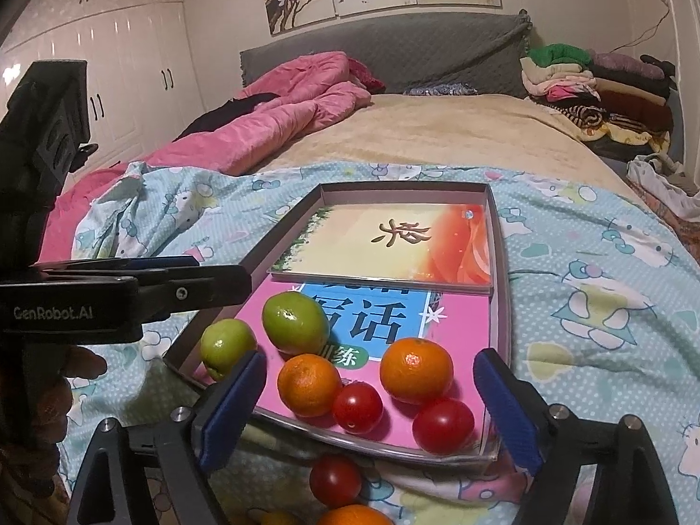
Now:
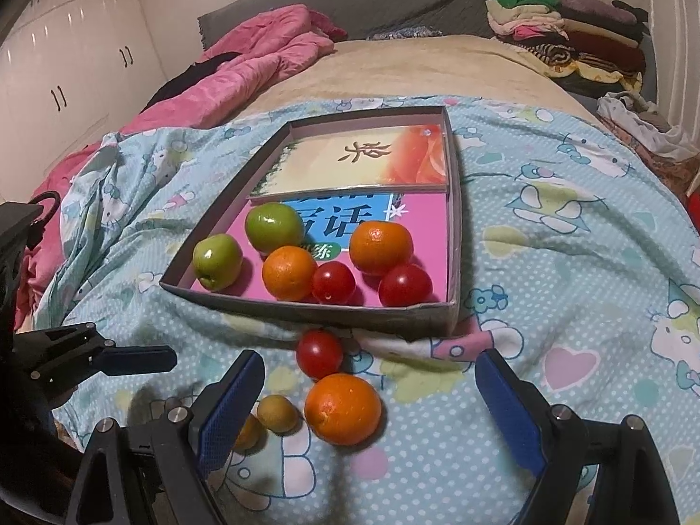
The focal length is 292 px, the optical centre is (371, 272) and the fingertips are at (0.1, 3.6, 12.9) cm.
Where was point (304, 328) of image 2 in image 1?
[321, 450]
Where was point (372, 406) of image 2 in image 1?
out of view
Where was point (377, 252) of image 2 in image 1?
[413, 383]
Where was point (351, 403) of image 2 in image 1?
out of view
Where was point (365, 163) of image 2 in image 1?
[401, 249]
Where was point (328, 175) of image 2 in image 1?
[359, 258]
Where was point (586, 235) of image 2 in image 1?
[633, 350]
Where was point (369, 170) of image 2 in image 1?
[405, 259]
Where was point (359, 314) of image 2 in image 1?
[386, 454]
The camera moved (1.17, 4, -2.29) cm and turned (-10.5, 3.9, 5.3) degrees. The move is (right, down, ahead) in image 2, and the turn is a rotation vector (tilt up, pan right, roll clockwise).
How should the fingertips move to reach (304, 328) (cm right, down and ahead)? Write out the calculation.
In image 1: (321, 450)
Lens distortion: too large to triangulate
Depth ≈ 17.3 cm
Right of the camera ≈ -4.1 cm
Down from the camera ≈ 3.4 cm
Offset = (right, down, depth) - fingertips = (-4.1, 3.4, 17.3) - (0.1, 3.6, 12.9) = (-4.2, -0.2, 4.4) cm
Between the fingers? no
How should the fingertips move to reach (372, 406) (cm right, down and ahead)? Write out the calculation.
In image 1: out of view, so can't triangulate
Depth ≈ 13.8 cm
Right of the camera ≈ 0.0 cm
Down from the camera ≈ 6.8 cm
Offset = (right, down, depth) - fingertips = (0.0, 6.8, 13.8) - (0.1, 3.6, 12.9) = (-0.1, 3.2, 0.9) cm
Between the fingers? no
